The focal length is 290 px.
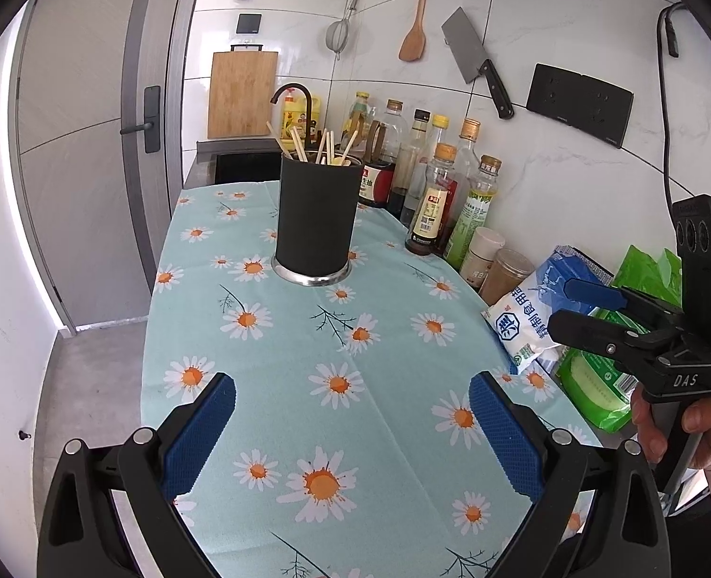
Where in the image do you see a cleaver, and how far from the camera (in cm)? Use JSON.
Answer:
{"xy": [475, 60], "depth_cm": 38.8}

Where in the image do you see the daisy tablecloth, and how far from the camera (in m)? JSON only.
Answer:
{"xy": [352, 356], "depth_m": 0.312}

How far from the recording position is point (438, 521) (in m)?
0.177

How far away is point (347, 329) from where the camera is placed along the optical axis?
34.4cm

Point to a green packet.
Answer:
(603, 389)

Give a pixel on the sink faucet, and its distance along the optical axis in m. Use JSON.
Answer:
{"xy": [308, 113], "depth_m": 0.924}

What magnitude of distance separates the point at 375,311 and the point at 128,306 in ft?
4.937

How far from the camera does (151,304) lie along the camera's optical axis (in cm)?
31.1

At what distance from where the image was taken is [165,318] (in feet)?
0.986

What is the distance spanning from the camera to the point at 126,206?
0.951 m

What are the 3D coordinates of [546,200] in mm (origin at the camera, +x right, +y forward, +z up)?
(293, 366, 138)

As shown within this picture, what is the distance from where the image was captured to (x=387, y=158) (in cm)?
61.3

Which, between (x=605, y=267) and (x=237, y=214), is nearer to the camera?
(x=605, y=267)

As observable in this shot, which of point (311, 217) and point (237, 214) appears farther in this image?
point (237, 214)

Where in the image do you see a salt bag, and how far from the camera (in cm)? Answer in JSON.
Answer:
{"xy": [536, 313], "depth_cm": 33.7}

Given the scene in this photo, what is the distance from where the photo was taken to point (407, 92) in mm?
609

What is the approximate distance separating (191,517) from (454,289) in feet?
1.492

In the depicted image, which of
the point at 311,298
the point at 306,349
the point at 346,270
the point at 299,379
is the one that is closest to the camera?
the point at 299,379

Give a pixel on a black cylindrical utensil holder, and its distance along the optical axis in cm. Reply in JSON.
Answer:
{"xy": [315, 216], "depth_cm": 34.7}

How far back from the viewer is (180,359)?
0.263 m

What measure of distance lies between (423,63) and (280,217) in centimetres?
53.4

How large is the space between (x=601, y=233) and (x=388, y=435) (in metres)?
0.375

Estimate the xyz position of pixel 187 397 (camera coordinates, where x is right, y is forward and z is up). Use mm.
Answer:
(-160, 231, -103)
